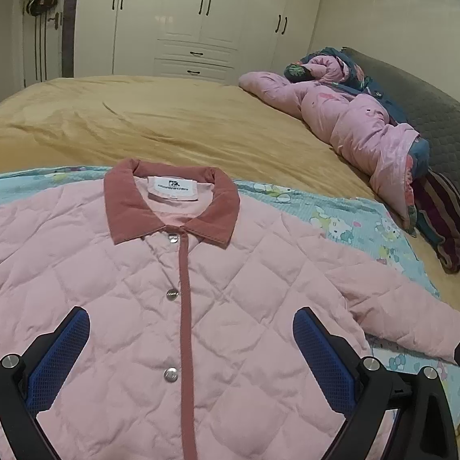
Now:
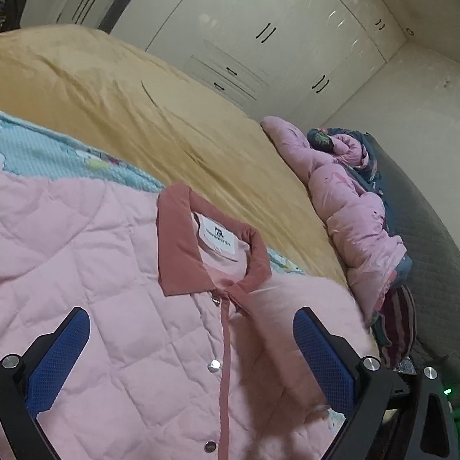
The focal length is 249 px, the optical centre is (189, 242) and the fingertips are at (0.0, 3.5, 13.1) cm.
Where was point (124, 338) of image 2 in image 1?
[79, 283]
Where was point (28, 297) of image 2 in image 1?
[10, 272]
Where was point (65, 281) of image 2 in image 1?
[34, 255]
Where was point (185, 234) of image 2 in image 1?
[128, 193]
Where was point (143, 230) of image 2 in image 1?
[93, 204]
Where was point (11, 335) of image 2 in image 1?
out of view
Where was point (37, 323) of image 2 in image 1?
[17, 286]
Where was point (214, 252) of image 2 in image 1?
[170, 200]
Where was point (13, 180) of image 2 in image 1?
out of view
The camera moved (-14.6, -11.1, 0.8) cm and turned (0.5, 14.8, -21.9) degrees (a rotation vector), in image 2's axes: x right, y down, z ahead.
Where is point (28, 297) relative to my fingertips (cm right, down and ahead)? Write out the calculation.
Match in image 1: (10, 272)
Lens distortion: too large to triangulate
Estimated depth ≈ 18.5 cm
Right of the camera ≈ -14.3 cm
Down from the camera ≈ 4.9 cm
From the fingertips = (right, down, depth) − fingertips = (-14.3, 4.9, 18.5) − (0.0, 3.5, 13.1) = (-14.3, 1.4, 5.4) cm
Would closing now pinch that exact spot? no
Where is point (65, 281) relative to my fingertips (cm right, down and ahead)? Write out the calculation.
Match in image 1: (34, 255)
Lens distortion: too large to triangulate
Estimated depth ≈ 21.9 cm
Right of the camera ≈ -12.1 cm
Down from the camera ≈ 3.7 cm
From the fingertips = (right, down, depth) − fingertips = (-12.1, 3.7, 21.9) − (0.0, 3.5, 13.1) = (-12.1, 0.2, 8.8) cm
Would closing now pinch that exact spot? no
